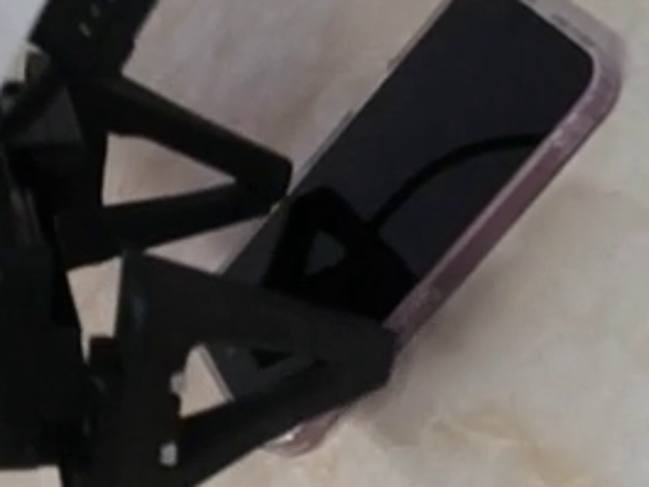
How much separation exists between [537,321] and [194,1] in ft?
0.802

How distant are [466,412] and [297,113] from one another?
0.144 m

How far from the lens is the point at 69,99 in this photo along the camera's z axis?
1.153 feet

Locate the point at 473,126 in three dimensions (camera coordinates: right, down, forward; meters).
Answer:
(0.043, -0.033, 0.357)

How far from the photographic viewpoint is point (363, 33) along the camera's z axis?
426mm

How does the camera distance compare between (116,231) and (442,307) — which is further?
(116,231)

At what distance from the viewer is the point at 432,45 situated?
1.255 ft

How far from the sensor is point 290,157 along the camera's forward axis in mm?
426

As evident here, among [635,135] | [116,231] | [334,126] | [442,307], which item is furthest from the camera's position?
[334,126]

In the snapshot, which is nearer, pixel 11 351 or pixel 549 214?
pixel 11 351

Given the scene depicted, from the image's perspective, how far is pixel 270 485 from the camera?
370 millimetres

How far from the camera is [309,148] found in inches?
16.58

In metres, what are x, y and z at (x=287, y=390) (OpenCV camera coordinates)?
(-0.009, 0.037, 0.310)

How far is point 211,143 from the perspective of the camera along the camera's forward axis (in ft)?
1.228

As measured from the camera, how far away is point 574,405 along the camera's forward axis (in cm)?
30.9

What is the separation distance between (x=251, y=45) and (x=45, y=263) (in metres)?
0.216

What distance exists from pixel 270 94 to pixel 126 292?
193 mm

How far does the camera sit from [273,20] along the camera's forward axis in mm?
466

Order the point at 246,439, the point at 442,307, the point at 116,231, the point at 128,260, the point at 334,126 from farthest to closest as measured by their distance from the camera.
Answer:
1. the point at 334,126
2. the point at 116,231
3. the point at 442,307
4. the point at 246,439
5. the point at 128,260

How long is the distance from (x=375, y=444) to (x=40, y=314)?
0.377 ft

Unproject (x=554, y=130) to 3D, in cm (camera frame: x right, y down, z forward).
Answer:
(6.2, -3.0, 33.6)

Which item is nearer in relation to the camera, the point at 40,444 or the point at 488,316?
the point at 40,444
